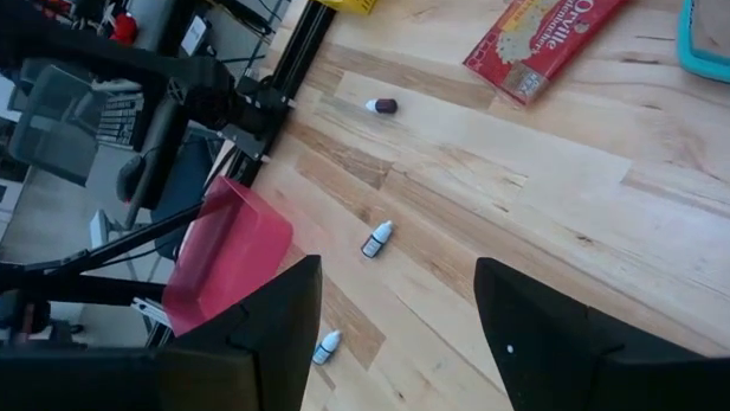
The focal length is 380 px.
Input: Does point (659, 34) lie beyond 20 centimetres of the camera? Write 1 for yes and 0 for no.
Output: 1
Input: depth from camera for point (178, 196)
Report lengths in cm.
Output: 144.1 centimetres.
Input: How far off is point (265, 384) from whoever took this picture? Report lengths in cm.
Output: 6.4 centimetres.
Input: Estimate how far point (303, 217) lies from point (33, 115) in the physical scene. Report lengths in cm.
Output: 169.1 centimetres.
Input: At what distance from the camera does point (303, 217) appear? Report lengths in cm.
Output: 57.7 centimetres.
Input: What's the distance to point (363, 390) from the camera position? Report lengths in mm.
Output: 423 millimetres.
